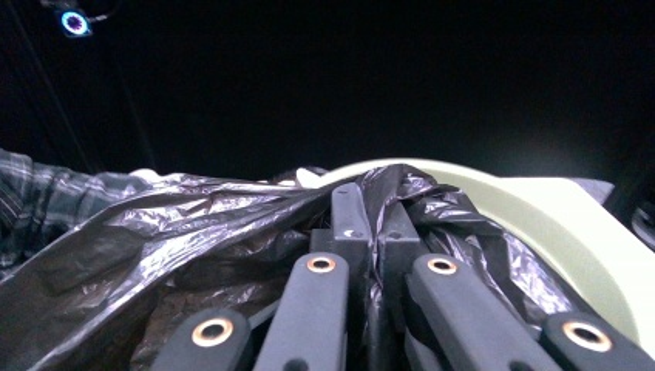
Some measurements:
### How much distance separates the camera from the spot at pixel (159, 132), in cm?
roughly 122.5 cm

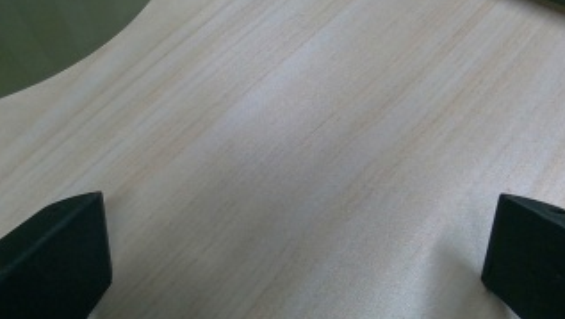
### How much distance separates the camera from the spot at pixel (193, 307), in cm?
roughly 9.0 cm

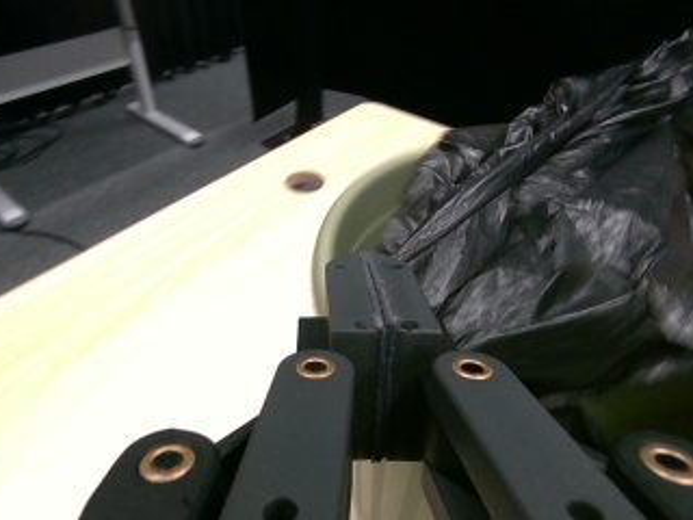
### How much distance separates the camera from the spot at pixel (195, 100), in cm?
roughly 213.6 cm

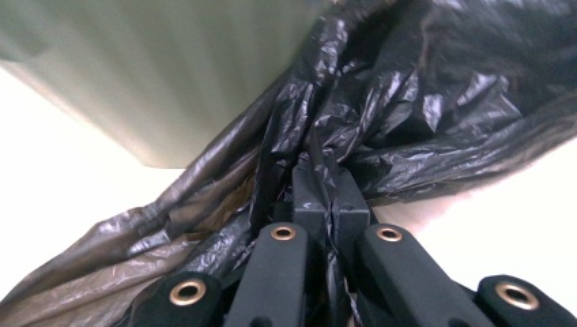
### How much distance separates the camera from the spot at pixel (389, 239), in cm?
roughly 7.0 cm

